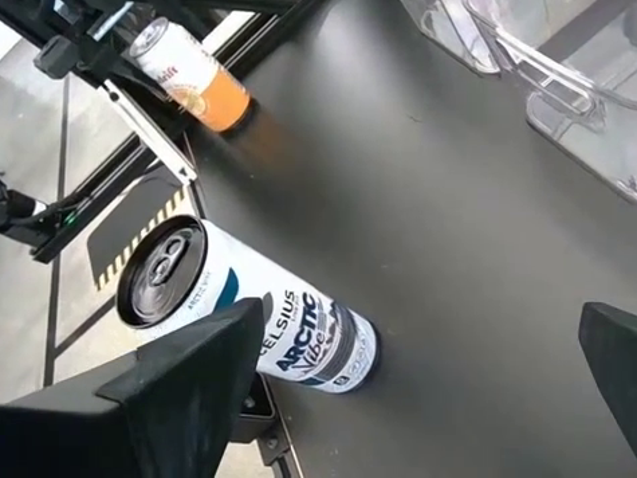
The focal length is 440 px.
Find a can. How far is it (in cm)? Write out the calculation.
Position in the image: (196, 73)
Opposite edges: (171, 97), (211, 54)
Apparent size = sqrt((211 - 171)^2 + (97 - 54)^2) = 59 px
Actual size: about 6.6 cm
Distance from the camera = focal length * actual size / apparent size = 440 * 6.6 / 59 = 49.2 cm
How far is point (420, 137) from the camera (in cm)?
37.4
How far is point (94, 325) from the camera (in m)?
2.024
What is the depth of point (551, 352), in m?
0.249
